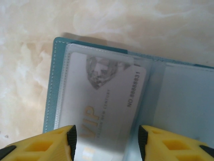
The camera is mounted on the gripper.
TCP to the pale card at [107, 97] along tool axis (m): 0.012
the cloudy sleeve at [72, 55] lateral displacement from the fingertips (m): left 0.027
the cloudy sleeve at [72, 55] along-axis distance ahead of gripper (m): 0.028
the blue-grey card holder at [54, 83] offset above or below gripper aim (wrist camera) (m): up 0.023
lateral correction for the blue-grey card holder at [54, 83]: left
